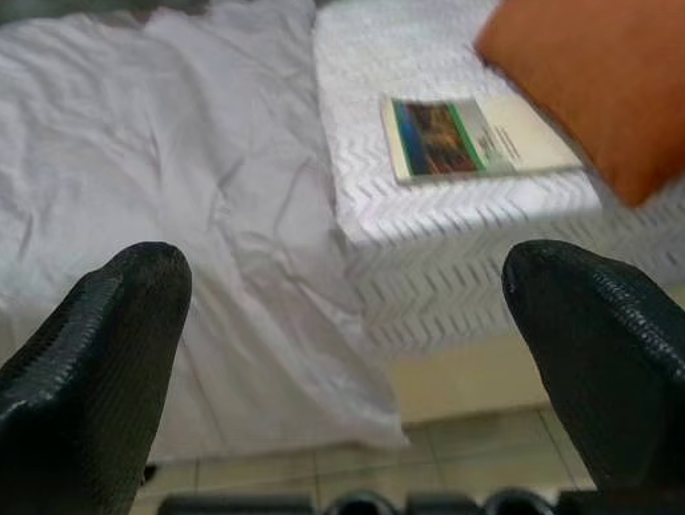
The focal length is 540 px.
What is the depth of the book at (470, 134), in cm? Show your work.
Real size ≈ 21.4 cm
Edges: (389, 141), (553, 128)
Size in the image = √((553 − 389)² + (141 − 128)²) = 165 px
Distance = focal length × real size / size in the image = 540 × 21.4 / 165 = 70.0 cm
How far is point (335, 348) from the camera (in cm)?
55.2
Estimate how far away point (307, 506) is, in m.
0.05
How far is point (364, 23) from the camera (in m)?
1.15
